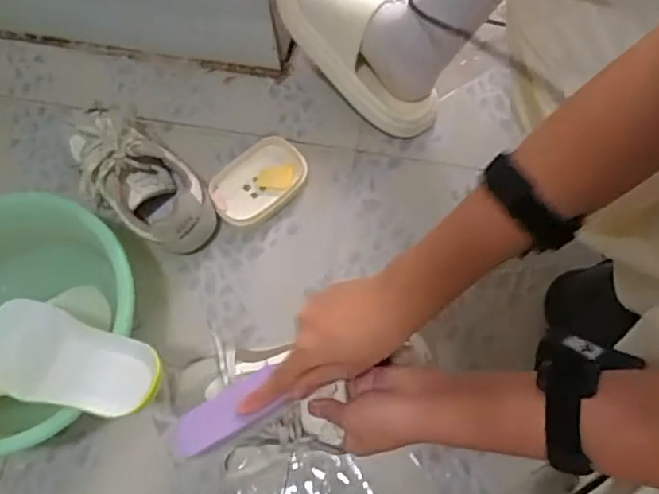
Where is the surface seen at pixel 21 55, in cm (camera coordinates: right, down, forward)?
(-42.5, -26.5, 81.2)

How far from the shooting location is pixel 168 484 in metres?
0.598

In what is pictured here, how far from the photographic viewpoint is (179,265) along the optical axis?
0.685m

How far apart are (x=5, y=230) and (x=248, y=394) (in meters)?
0.349

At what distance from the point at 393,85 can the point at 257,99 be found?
0.590 feet

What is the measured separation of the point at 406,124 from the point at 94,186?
0.363 metres

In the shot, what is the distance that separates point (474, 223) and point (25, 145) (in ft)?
2.038

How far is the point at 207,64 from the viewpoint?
0.774 metres

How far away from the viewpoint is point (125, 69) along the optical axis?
77.6 centimetres

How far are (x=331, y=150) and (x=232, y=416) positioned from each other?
0.367 m

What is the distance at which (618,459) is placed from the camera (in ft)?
1.106

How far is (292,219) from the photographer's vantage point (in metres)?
0.695

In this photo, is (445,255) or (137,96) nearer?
(445,255)

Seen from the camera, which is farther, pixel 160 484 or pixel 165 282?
pixel 165 282

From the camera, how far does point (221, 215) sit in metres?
0.694

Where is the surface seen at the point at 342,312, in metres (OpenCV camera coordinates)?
(0.009, 0.046, 0.420)

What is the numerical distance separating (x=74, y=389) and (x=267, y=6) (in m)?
0.458

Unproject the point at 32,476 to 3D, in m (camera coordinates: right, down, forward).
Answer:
(-0.312, 0.240, 0.619)

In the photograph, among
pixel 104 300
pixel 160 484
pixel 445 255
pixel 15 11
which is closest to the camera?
pixel 445 255

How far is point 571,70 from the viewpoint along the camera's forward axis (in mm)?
466

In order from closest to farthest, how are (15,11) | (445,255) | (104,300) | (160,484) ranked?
1. (445,255)
2. (160,484)
3. (104,300)
4. (15,11)

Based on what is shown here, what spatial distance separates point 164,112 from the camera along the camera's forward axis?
76.1cm

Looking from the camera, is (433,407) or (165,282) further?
(165,282)
